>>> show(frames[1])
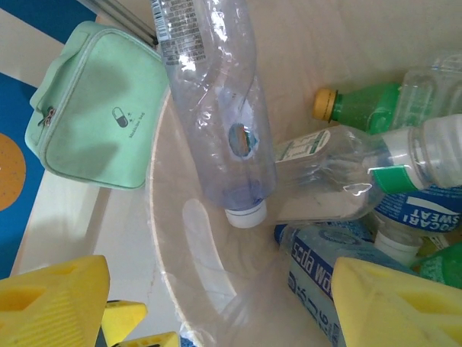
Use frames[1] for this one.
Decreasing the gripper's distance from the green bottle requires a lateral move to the right.
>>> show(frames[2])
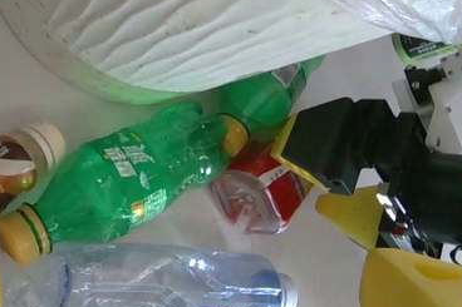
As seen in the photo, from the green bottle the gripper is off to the right.
